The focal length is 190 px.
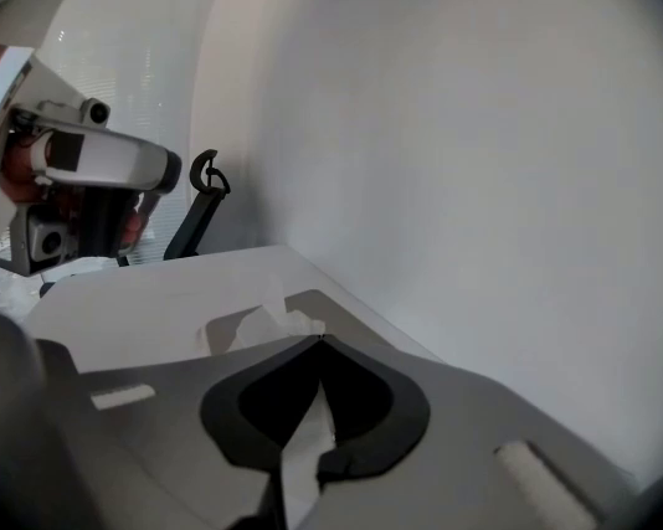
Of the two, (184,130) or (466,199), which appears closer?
(466,199)

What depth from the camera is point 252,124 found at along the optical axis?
2.109 ft

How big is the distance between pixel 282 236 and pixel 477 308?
0.501m

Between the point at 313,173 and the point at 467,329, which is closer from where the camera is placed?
the point at 467,329

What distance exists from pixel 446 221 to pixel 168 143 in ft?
4.051

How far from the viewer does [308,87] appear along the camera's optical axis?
0.321 metres

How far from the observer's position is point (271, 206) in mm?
585

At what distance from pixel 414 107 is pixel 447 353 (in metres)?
0.318

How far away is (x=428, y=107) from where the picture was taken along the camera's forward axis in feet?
0.546

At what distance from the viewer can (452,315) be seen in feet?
0.672

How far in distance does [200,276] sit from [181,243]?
1.288 ft

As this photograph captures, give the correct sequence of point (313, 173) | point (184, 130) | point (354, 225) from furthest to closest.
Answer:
point (184, 130) → point (313, 173) → point (354, 225)

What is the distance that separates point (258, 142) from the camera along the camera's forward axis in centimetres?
60.6

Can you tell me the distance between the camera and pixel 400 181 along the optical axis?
0.228 metres

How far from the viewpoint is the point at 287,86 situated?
381 millimetres

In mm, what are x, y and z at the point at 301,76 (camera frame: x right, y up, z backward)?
(-71, 470, -330)

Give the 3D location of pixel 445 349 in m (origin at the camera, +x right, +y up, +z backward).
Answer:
(0.147, -0.112, -0.217)

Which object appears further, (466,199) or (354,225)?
(354,225)

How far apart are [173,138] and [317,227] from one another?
1.020m

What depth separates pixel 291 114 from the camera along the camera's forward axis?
1.308 feet

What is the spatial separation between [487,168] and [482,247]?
0.082 metres

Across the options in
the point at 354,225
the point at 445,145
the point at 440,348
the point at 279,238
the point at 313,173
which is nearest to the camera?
the point at 445,145

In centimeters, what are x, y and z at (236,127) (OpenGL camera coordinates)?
(-52.5, 75.8, -79.8)
